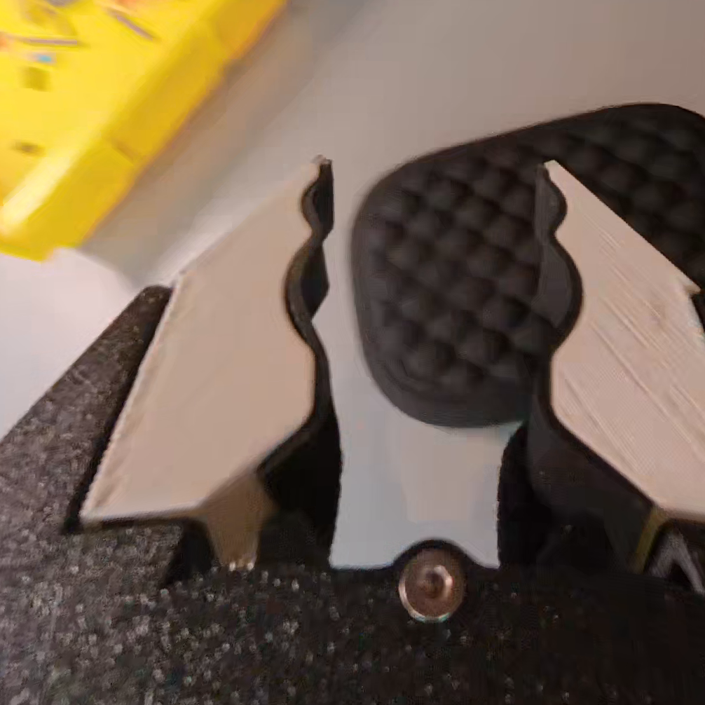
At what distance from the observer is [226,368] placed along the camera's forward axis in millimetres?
85

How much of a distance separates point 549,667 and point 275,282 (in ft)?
0.217

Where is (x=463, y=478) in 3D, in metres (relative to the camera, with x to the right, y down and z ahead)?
(0.048, 0.049, 0.244)

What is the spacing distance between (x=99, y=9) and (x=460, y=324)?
0.306 meters

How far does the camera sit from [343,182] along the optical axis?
28.2 cm

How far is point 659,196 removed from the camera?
0.703 feet

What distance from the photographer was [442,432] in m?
0.250

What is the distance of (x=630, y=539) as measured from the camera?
68mm

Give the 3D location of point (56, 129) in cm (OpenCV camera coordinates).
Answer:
(-16.8, -13.2, 33.6)

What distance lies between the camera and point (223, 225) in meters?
0.299

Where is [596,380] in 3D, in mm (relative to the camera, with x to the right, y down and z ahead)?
(34, 4, 76)

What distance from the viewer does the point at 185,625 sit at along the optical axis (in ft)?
0.192

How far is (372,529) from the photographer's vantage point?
253 mm

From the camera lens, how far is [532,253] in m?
0.228
